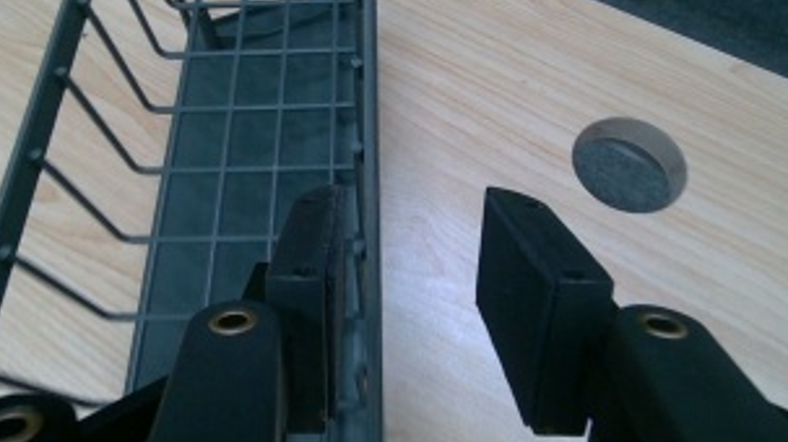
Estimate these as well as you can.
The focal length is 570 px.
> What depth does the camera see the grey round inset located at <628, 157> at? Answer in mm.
Around 267 mm.
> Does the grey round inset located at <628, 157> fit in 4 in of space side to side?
Yes.
